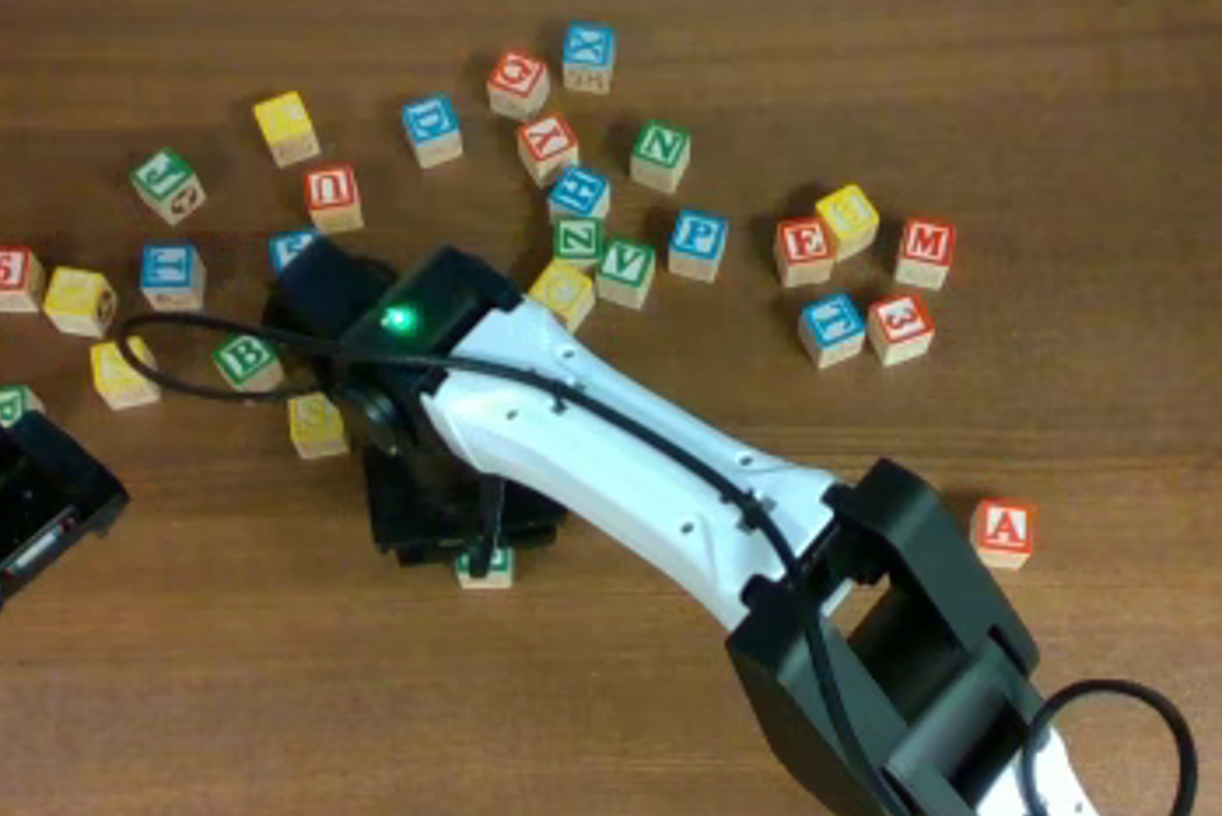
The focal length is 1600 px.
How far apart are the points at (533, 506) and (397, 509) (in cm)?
7.0
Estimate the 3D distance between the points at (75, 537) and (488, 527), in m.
0.21
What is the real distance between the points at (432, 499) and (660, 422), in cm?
22.2
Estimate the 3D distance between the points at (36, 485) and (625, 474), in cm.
27.2
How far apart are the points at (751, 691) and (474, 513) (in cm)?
27.4
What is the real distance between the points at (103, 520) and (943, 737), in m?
0.38
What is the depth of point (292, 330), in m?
0.76
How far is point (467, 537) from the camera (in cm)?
82.3
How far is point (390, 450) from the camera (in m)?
0.69
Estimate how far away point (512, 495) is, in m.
0.83
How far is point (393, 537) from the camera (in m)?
0.82
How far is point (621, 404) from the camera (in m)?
0.61
